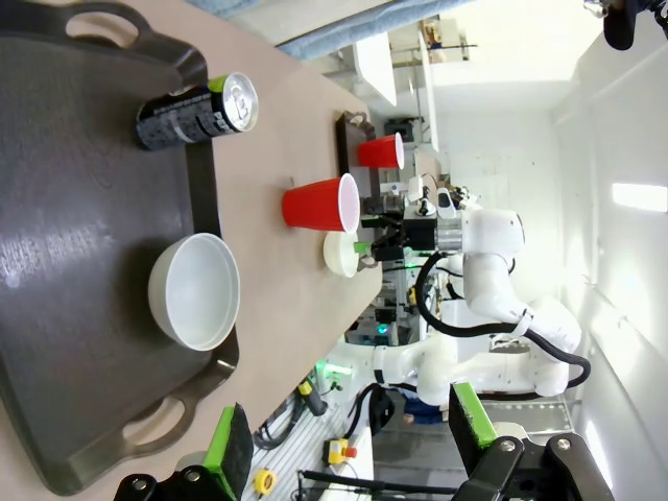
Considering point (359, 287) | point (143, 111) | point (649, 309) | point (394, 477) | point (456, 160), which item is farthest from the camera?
point (456, 160)

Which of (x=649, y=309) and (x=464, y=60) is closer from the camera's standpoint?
(x=649, y=309)

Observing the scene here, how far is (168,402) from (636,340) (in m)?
3.63

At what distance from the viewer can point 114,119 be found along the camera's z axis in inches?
12.01

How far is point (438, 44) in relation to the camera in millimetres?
3444

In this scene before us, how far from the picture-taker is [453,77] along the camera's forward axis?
3.77 meters

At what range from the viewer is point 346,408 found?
1269 mm

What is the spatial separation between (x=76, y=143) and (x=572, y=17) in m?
3.96

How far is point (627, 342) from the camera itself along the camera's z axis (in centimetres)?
263.6

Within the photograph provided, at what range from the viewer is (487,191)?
4.77 m

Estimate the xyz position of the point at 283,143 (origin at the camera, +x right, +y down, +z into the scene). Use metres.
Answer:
(-0.073, -0.198, 0.629)

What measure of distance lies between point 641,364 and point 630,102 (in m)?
2.25

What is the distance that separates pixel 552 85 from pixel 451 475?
4.34 meters

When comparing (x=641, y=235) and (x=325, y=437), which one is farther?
(x=641, y=235)

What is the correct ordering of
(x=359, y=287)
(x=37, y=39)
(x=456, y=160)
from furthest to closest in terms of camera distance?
(x=456, y=160) → (x=359, y=287) → (x=37, y=39)

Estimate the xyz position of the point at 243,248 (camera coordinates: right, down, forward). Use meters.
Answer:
(-0.114, -0.014, 0.518)

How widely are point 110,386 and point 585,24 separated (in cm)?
416.5

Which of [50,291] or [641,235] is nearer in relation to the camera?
[50,291]

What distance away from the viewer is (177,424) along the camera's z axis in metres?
0.33

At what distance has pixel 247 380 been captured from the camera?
0.51m

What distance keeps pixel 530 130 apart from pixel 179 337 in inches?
207.56

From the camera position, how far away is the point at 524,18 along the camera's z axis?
2707mm

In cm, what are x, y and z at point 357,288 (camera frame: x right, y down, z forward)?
(8.1, 7.6, 96.0)
